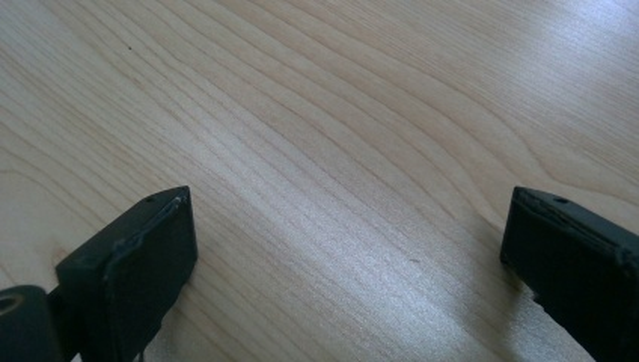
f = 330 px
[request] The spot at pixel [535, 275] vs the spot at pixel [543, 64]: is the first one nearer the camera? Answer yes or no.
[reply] Yes.
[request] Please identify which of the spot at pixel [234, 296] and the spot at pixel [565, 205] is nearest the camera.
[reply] The spot at pixel [565, 205].
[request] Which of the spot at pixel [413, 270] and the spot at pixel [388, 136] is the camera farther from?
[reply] The spot at pixel [388, 136].
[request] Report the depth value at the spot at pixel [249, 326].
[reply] About 9.0 cm.
